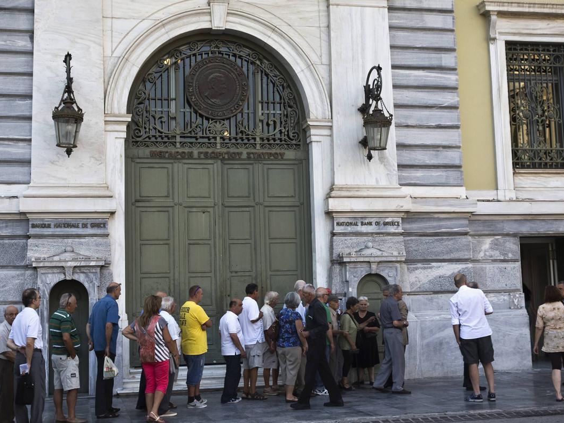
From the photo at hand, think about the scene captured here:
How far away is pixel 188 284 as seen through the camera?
13554mm

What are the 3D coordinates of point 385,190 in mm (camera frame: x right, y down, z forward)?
(1894, -385, 14089)

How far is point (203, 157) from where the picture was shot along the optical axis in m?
13.9

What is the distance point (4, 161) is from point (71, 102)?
156 centimetres

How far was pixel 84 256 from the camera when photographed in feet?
40.9

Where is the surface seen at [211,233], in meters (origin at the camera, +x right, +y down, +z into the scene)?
(-1.28, 0.40, 13.76)

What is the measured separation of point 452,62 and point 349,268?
15.1 ft

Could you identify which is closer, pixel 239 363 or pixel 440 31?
pixel 239 363

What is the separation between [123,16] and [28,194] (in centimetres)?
360

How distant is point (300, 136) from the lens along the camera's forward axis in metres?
14.4

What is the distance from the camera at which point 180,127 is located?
1383cm

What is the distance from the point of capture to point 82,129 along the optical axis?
12.9 metres

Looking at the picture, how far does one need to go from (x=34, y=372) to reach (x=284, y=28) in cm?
789

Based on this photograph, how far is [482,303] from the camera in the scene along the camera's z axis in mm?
11274

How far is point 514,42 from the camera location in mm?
15777

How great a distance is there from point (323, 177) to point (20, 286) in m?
5.62

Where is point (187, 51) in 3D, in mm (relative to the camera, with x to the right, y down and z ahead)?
(-1735, -2944, 14020)

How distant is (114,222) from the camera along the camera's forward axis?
12904mm

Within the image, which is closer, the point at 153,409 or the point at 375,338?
the point at 153,409

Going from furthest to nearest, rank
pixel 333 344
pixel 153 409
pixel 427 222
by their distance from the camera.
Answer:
1. pixel 427 222
2. pixel 333 344
3. pixel 153 409

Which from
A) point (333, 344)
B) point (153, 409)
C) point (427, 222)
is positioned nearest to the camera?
point (153, 409)

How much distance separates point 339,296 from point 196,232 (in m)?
2.81
